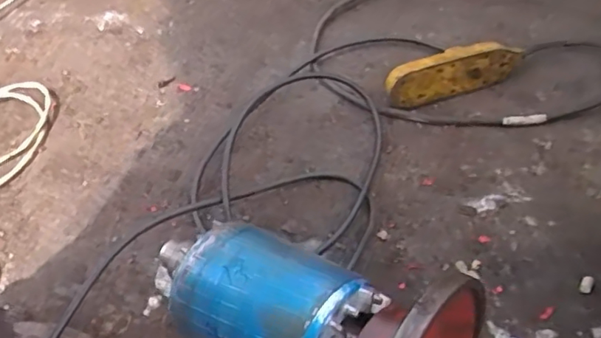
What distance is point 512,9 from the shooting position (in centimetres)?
86.2

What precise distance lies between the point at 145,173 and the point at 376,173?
32.1cm

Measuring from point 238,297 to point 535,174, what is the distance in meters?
0.400

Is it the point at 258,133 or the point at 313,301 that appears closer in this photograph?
the point at 313,301

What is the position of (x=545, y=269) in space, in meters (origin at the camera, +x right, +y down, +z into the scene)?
(0.269, 0.111, 0.610)

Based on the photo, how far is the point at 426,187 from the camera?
682 mm

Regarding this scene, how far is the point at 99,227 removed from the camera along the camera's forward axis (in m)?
0.727

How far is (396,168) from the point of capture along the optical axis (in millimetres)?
709

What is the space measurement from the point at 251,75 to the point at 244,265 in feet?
1.369

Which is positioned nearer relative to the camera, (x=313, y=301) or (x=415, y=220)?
(x=313, y=301)

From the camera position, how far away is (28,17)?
1.034 meters

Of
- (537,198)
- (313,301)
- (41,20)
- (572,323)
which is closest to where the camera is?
(313,301)

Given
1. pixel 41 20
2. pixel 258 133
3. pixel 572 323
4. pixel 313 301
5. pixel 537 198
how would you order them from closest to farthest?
pixel 313 301 → pixel 572 323 → pixel 537 198 → pixel 258 133 → pixel 41 20

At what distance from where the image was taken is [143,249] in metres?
0.691

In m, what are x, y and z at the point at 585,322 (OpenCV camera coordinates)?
(0.294, 0.158, 0.573)

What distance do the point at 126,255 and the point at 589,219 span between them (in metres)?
0.550

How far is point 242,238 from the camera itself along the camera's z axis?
0.543 metres

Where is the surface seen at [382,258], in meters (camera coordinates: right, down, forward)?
(0.095, 0.104, 0.645)

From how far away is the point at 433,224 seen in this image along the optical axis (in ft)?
2.140

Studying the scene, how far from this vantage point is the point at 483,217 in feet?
2.137

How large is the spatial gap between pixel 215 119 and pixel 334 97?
0.175 metres

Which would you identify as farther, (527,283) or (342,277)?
(527,283)

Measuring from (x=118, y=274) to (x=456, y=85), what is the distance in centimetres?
49.9
